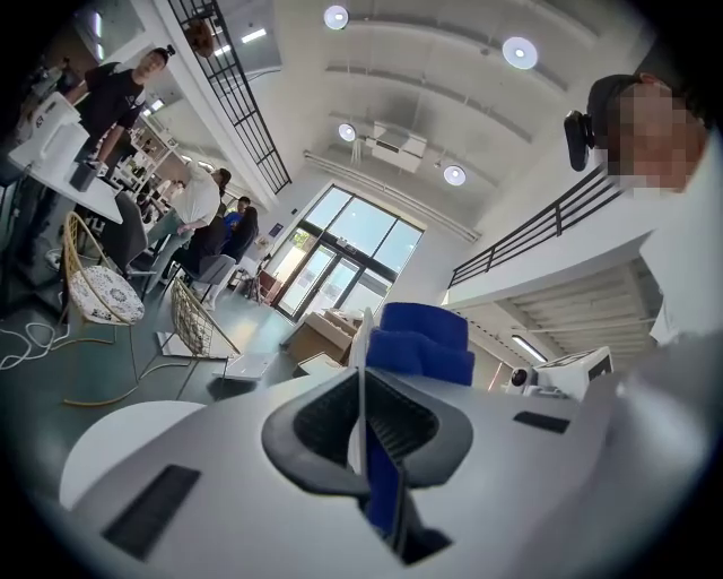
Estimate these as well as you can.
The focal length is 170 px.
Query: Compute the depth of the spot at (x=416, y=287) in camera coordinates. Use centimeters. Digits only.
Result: 426.3
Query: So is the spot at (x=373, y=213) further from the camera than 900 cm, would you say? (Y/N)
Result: N.
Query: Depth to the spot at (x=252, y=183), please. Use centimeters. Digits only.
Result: 364.6
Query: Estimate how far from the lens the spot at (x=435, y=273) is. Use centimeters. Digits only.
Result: 432.9
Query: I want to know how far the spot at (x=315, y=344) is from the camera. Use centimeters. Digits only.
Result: 246.0
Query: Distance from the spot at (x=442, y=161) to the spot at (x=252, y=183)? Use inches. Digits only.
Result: 202.2
